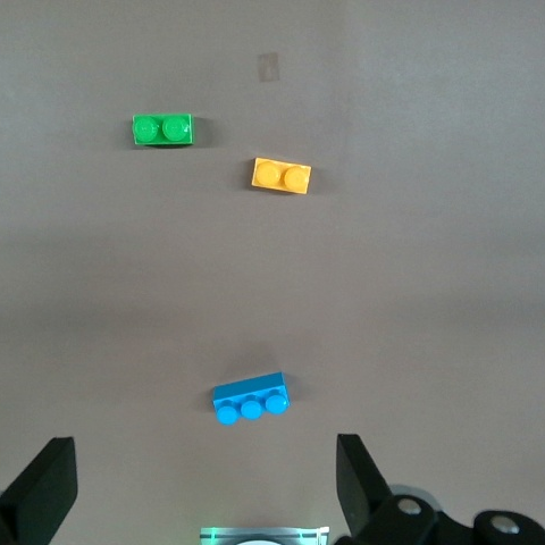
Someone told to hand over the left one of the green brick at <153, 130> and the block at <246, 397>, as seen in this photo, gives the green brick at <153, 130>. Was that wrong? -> no
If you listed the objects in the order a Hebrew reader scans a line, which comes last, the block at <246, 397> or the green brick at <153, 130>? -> the green brick
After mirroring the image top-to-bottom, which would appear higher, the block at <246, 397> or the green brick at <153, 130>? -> the block
